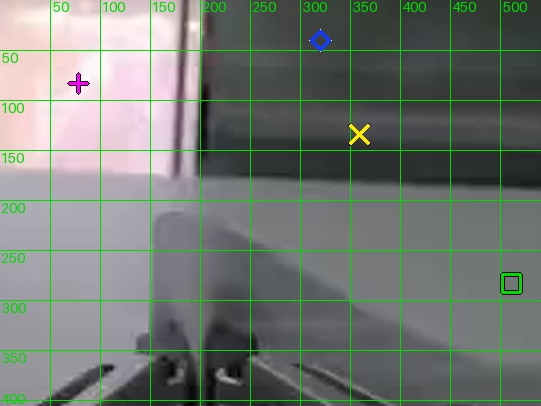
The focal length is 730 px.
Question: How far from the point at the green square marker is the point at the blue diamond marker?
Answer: 111.3 cm

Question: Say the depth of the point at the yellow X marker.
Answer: 119.5 cm

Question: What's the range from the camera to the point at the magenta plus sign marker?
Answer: 169.8 cm

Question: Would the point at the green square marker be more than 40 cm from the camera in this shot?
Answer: Yep

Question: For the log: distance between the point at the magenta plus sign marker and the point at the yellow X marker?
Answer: 80.1 cm

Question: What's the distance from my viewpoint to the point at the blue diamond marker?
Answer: 153.5 cm

